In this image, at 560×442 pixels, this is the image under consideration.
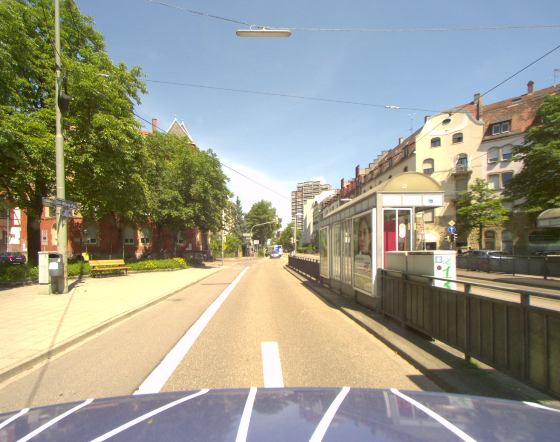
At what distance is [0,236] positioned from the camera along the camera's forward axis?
126ft

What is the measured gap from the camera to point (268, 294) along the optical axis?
970 centimetres

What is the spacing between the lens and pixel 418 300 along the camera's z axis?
4250 mm

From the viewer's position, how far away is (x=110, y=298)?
8.19 m

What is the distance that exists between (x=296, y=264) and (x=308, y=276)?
451 centimetres

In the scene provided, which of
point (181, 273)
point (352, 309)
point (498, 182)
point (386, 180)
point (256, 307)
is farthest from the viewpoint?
point (386, 180)

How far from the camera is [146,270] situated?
15.6 metres

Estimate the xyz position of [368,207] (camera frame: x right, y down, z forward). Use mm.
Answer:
(1909, -256, 6334)

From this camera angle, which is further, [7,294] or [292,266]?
[292,266]

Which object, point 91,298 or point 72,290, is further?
point 72,290

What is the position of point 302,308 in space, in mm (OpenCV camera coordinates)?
(588, 2443, 7479)

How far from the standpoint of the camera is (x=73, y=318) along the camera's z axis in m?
5.72

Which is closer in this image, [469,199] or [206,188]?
[206,188]

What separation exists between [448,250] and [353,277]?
3837 centimetres

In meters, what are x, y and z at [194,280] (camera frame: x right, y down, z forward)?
(-4.47, 3.13, 13.67)

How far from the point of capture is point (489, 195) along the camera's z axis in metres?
34.4

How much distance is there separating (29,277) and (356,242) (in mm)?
12176

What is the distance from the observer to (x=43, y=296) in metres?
7.47

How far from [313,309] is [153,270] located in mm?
12432

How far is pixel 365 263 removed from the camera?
6142 millimetres

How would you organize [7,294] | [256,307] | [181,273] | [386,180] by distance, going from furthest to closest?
[386,180] > [181,273] > [7,294] > [256,307]

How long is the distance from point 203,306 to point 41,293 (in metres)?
4.98

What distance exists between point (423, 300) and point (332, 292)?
5.43 metres
